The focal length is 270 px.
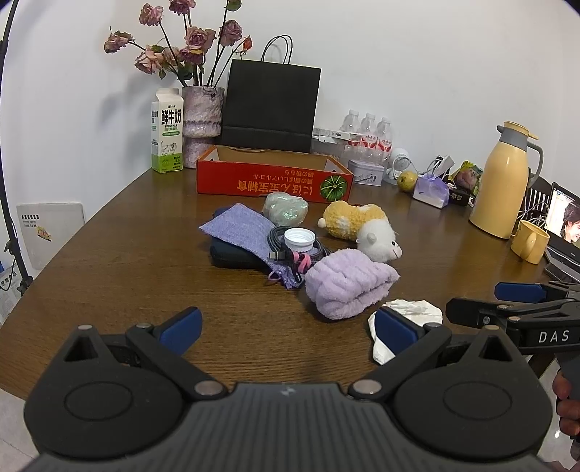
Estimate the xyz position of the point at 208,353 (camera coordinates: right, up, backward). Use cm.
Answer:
(-6.7, -9.2, -20.5)

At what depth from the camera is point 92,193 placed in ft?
2.651

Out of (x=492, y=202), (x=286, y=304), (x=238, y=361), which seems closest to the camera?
(x=238, y=361)

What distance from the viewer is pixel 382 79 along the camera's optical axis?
776 mm

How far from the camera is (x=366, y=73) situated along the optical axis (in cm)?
76.1

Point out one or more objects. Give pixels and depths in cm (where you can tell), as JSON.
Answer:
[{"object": "yellow thermos", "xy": [504, 182], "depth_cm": 52.3}, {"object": "folded lilac towel", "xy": [348, 283], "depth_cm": 24.2}, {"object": "laptop", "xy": [566, 225]}, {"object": "open red cardboard box", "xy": [274, 177], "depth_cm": 53.8}, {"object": "purple cloth", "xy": [241, 229], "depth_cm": 33.7}, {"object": "pale wrapped ball", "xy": [285, 208], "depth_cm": 39.4}]

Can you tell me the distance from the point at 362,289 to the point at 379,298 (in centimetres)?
4.4

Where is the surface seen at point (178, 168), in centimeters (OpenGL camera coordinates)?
(-31.0, 20.9, -70.1)

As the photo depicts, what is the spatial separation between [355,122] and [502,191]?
1.708ft

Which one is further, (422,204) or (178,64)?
(422,204)

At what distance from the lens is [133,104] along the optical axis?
700 mm

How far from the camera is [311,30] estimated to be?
673mm

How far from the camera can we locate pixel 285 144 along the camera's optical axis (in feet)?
2.421

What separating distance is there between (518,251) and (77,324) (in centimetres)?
82.1

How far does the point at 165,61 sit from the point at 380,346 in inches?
29.80

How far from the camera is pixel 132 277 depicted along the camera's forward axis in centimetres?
27.3

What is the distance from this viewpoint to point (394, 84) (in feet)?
2.582

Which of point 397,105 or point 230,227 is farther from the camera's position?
point 397,105
